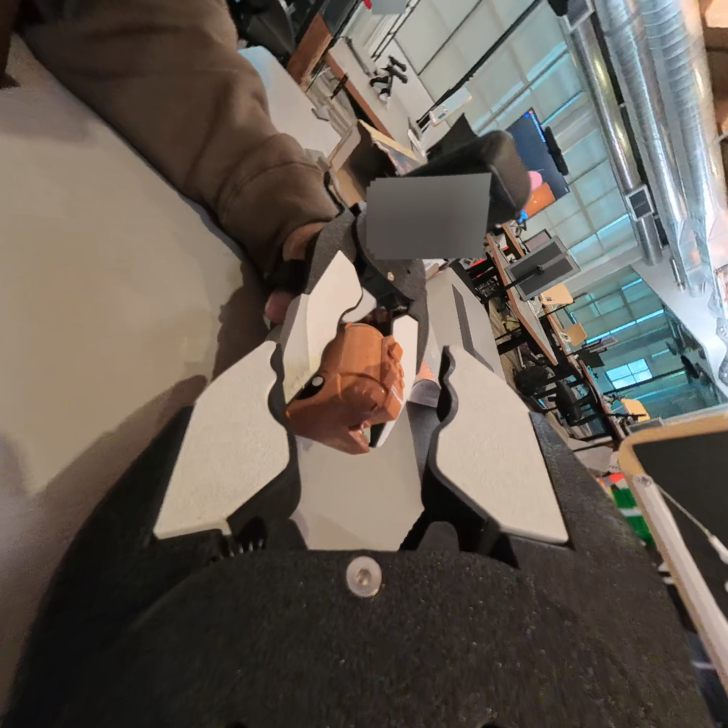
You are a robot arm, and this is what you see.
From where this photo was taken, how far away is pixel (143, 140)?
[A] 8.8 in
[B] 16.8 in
A
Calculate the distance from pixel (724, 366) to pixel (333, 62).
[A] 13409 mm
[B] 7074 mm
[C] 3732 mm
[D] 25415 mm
B
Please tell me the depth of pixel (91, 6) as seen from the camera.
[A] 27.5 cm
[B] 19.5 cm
B
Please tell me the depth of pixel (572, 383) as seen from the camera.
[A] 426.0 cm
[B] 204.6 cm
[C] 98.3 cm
A
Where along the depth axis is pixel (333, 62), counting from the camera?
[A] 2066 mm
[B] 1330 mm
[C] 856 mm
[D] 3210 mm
B
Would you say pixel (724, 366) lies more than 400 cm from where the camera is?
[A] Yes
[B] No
A
